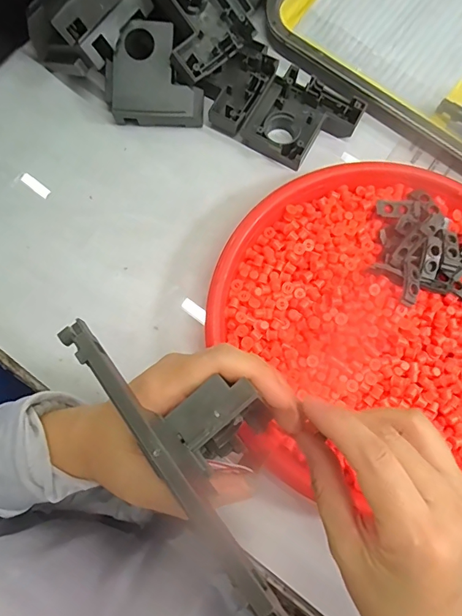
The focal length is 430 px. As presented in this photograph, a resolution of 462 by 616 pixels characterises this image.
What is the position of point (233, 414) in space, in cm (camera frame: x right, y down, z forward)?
(0.1, 4.6, 18.6)

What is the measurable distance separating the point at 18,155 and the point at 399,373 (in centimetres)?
35.4

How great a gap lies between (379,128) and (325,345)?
20.6 centimetres

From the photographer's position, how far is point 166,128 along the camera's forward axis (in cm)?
37.6

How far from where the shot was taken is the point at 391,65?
38.8 centimetres

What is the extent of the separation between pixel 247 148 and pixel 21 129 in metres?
0.196

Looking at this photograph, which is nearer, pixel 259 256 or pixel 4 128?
pixel 259 256

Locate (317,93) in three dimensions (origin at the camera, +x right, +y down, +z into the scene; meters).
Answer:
(0.074, -0.185, 0.370)

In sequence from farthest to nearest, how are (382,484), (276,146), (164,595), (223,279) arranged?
(276,146)
(223,279)
(164,595)
(382,484)

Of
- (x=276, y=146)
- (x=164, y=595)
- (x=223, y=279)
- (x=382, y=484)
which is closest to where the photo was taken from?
(x=382, y=484)

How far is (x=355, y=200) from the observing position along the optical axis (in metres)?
0.337

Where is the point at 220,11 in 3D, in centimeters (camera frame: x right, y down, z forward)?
(-0.9, -24.8, 35.9)

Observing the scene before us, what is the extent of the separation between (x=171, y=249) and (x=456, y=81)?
30.0 centimetres

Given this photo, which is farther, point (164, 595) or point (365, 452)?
point (164, 595)

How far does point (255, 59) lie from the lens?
0.373 metres

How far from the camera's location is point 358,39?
1.293ft

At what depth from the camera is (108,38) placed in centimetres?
33.7

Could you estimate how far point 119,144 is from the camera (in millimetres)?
371

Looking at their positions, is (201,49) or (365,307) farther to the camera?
(201,49)

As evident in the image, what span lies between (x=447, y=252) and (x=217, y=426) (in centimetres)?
23.4

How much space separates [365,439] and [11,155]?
0.357 meters

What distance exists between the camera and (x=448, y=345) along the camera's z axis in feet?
1.059

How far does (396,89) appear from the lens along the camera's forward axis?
0.384 metres
